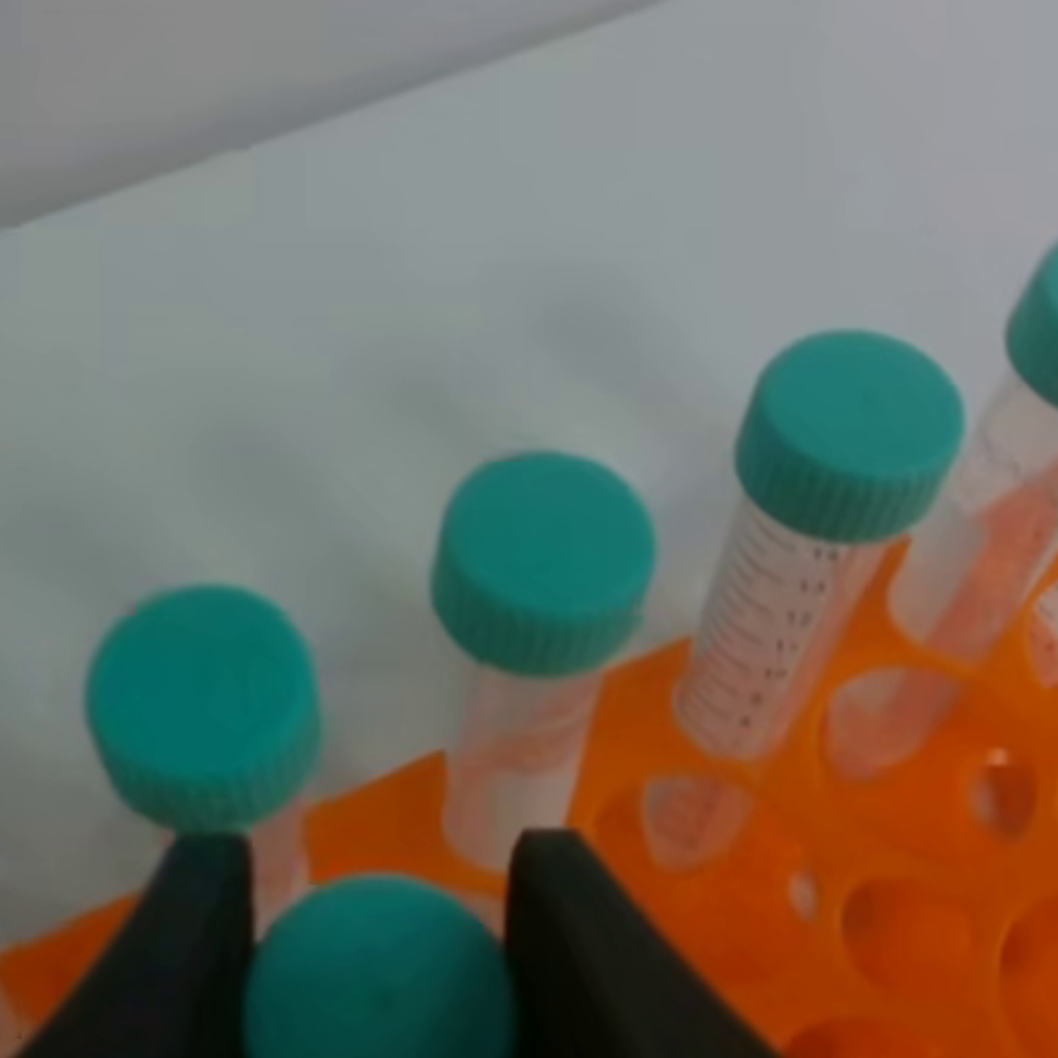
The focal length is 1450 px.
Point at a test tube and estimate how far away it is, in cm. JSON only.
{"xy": [376, 1015], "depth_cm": 10.3}
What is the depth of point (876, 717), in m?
0.215
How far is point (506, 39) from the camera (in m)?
0.385
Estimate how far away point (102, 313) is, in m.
0.322
